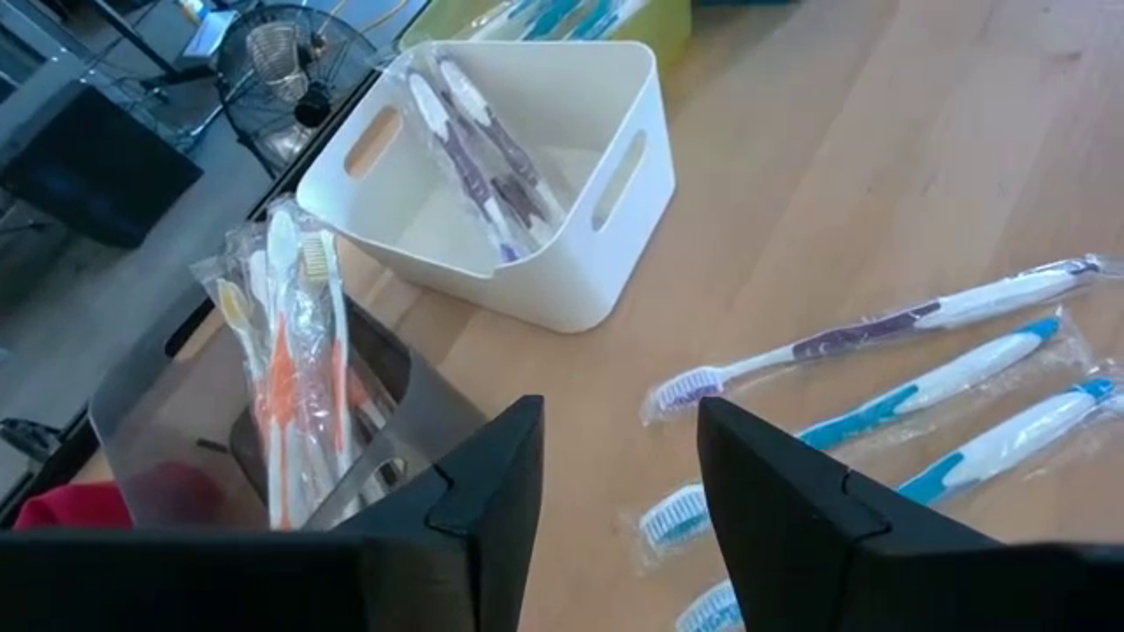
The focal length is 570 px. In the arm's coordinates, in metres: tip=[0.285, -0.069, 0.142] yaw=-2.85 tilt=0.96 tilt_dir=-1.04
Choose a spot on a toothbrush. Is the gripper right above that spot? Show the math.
Toothbrush: at (996, 353)
Where the gripper would land: (713, 561)
Error right in the picture ≈ 0.123 m
Error up in the picture ≈ 0.069 m
Picture right, in the arm's axes = (cos(yaw), sin(yaw)) = (cos(-2.85), sin(-2.85)) = (-0.958, -0.287)
Picture up, in the arm's axes = (-sin(yaw), cos(yaw)) = (0.287, -0.958)
Move = error right × picture right + error up × picture up = 0.123 × (-0.958, -0.287) + 0.069 × (0.287, -0.958) = (-0.098, -0.101) m
Target = tip + move = (0.285, -0.069) + (-0.098, -0.101) = (0.187, -0.170) m
Length of the move = √((-0.098)² + (-0.101)²) = 0.141 m
Lined up (within 0.02 m)? 0.141 ≥ 0.02, so no
